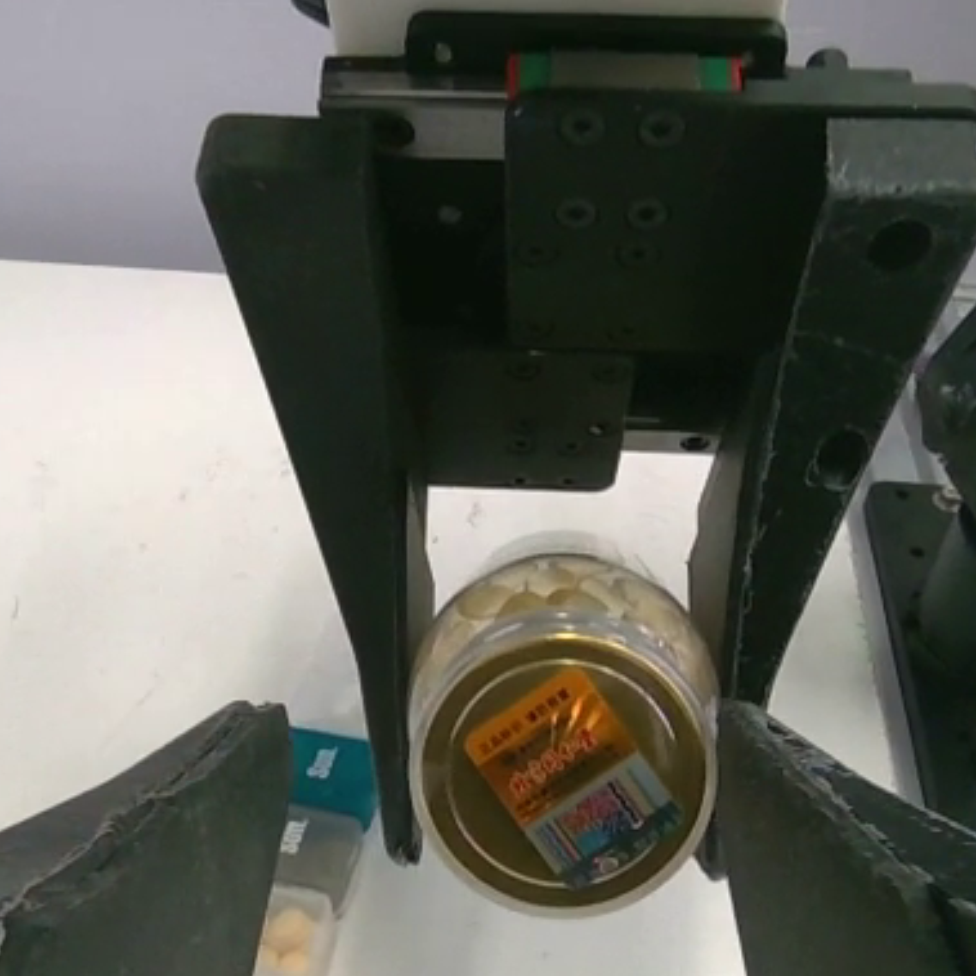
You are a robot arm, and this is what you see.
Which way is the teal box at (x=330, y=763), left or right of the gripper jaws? The teal box at (x=330, y=763)? left.
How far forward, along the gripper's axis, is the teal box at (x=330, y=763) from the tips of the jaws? About 8.8 cm along the axis.
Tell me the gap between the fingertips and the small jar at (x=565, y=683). Roughly 2.2 cm.
